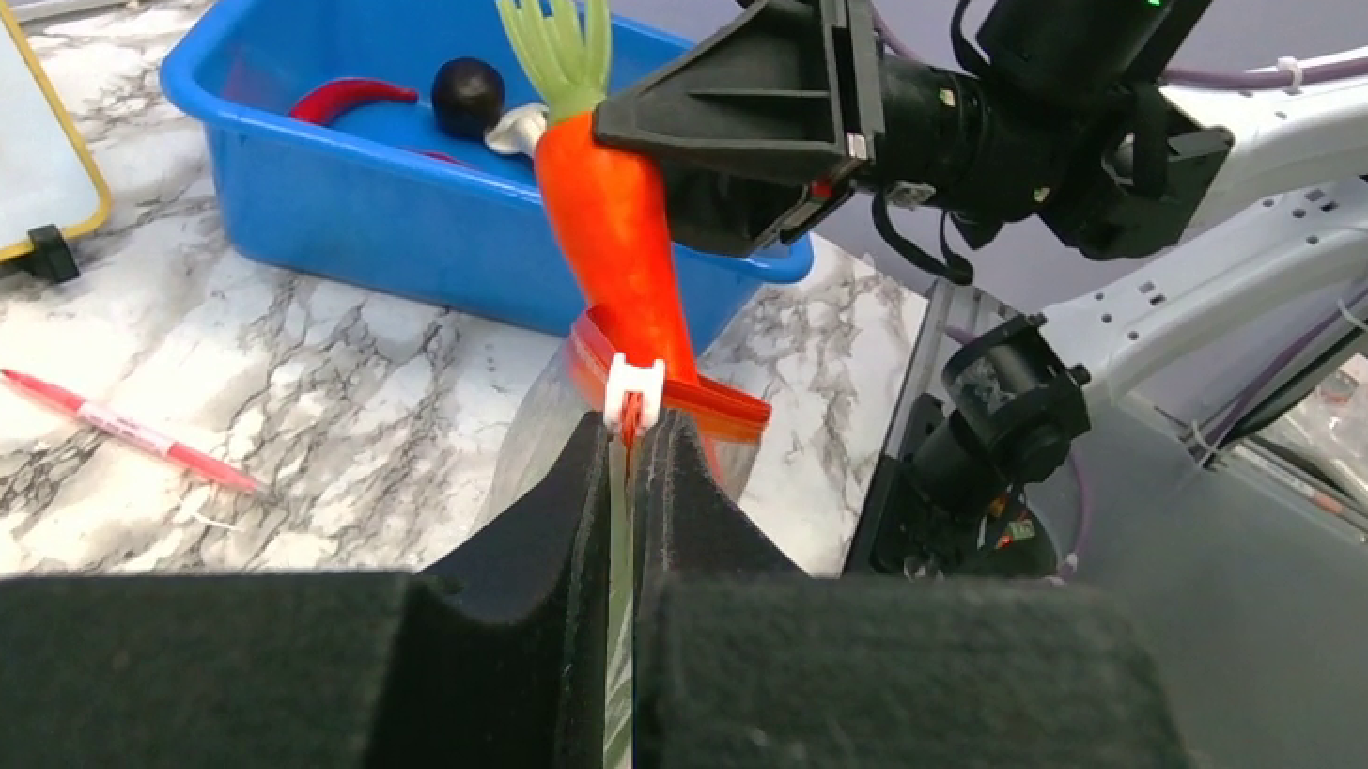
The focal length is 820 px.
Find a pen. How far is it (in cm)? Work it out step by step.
Pixel: (100, 416)
Opposite edges: (3, 372), (261, 491)
Apparent size = √((261 - 3)² + (491 - 372)²) = 284 px
Physical size ≈ 14.0 cm
Depth = focal length × physical size / apparent size = 820 × 14.0 / 284 = 40.4 cm
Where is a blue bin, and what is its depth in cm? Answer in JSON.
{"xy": [371, 215], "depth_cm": 48.1}
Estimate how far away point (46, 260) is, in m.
0.43
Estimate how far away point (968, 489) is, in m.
0.56
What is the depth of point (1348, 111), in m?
0.38
